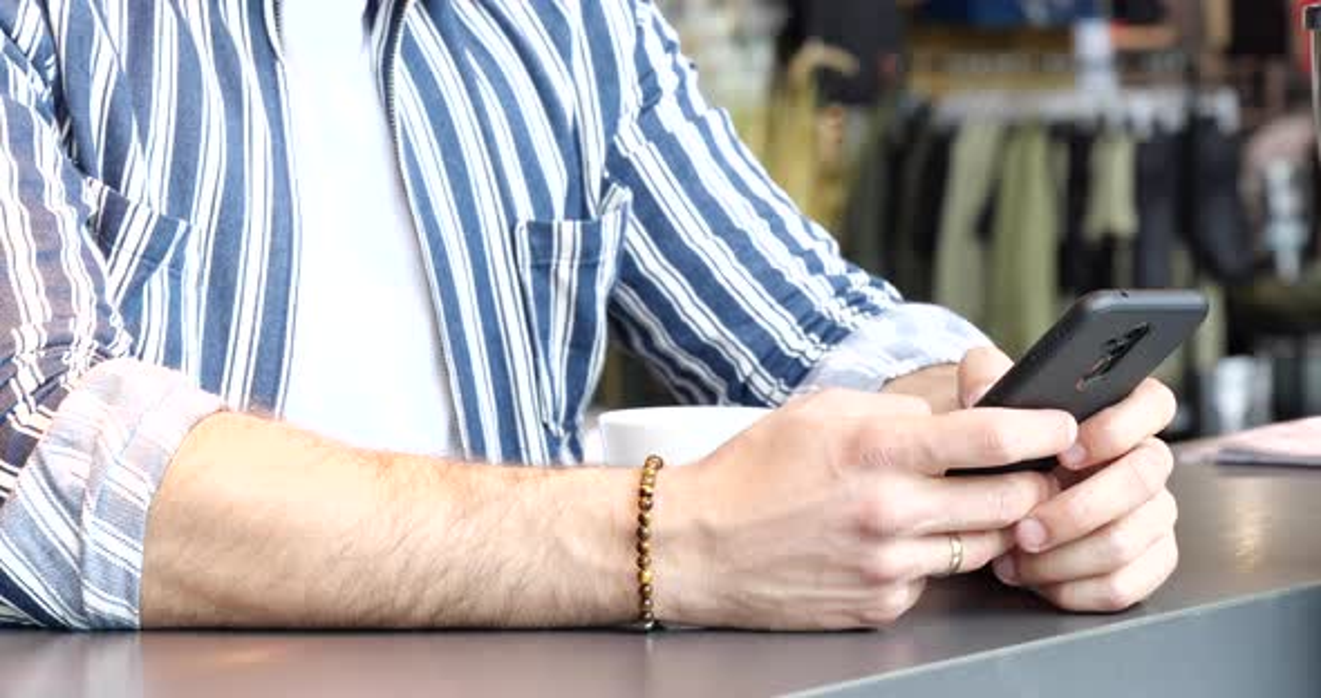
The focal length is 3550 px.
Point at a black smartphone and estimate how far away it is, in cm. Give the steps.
Position in the image: (1098, 356)
Edges: (954, 473), (1196, 291)
Size in the image = sqrt((1196 - 954)^2 + (473 - 291)^2) = 303 px
True size: about 13.6 cm
Depth = focal length * true size / size in the image = 3550 * 13.6 / 303 = 159.3 cm
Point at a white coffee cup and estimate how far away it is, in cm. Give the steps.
Position in the image: (670, 432)
Edges: (603, 441), (769, 412)
Size in the image = sqrt((769 - 603)^2 + (441 - 412)^2) = 169 px
True size: about 8.2 cm
Depth = focal length * true size / size in the image = 3550 * 8.2 / 169 = 172.2 cm
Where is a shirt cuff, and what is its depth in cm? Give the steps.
Position in the image: (894, 347)
Edges: (795, 390), (970, 323)
Size in the image = sqrt((970 - 795)^2 + (390 - 323)^2) = 187 px
True size: about 11.0 cm
Depth = focal length * true size / size in the image = 3550 * 11.0 / 187 = 208.8 cm
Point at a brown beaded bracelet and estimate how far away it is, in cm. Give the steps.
Position in the image: (648, 546)
Edges: (645, 629), (650, 457)
Size in the image = sqrt((650 - 645)^2 + (629 - 457)^2) = 172 px
True size: about 7.7 cm
Depth = focal length * true size / size in the image = 3550 * 7.7 / 172 = 158.9 cm
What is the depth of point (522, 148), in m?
2.135
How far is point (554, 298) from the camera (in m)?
2.154
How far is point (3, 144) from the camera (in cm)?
175.5
